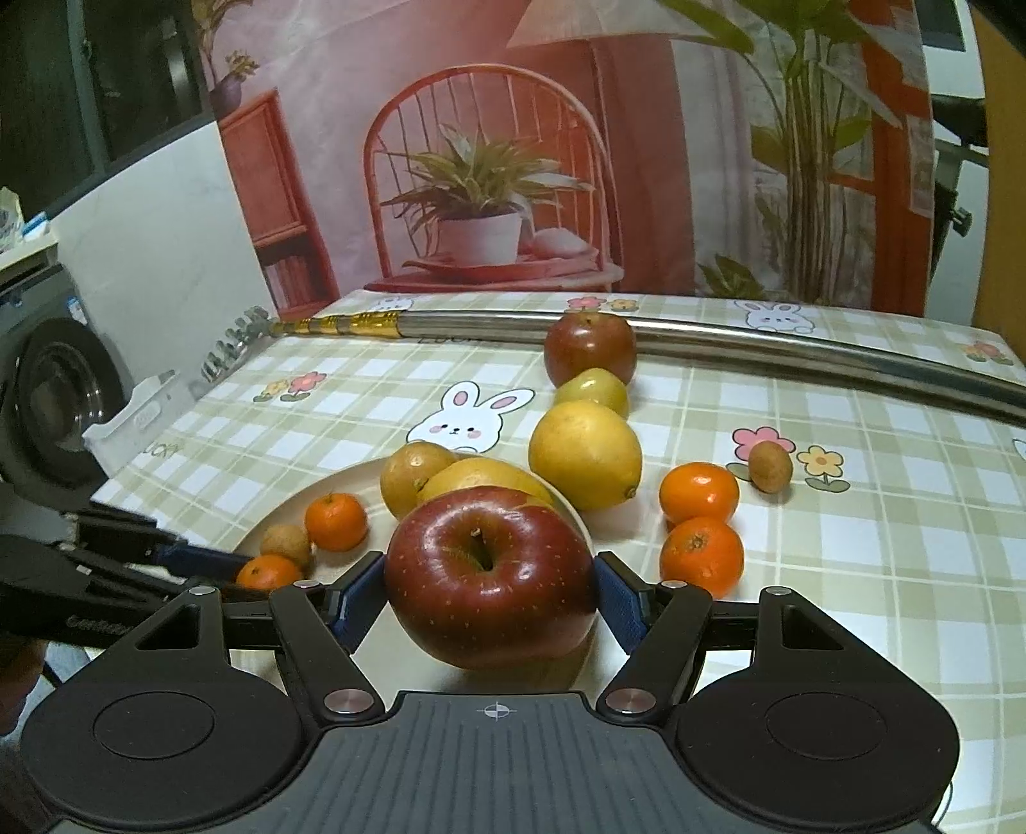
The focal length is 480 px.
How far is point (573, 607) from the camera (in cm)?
12.5
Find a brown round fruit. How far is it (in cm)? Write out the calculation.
Pixel: (418, 461)
Endpoints: (384, 502), (436, 444)
Size in pixels = sqrt((436 - 384)^2 + (502 - 444)^2) = 78 px
Real size ≈ 4.1 cm
Depth = focal length * real size / size in pixels = 480 * 4.1 / 78 = 25.2 cm
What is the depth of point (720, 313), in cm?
42.4
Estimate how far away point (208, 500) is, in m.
0.333
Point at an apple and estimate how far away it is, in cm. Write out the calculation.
Pixel: (489, 580)
Endpoints: (387, 591), (592, 561)
Size in pixels = sqrt((592 - 387)^2 + (591 - 561)^2) = 207 px
Real size ≈ 5.8 cm
Depth = focal length * real size / size in pixels = 480 * 5.8 / 207 = 13.4 cm
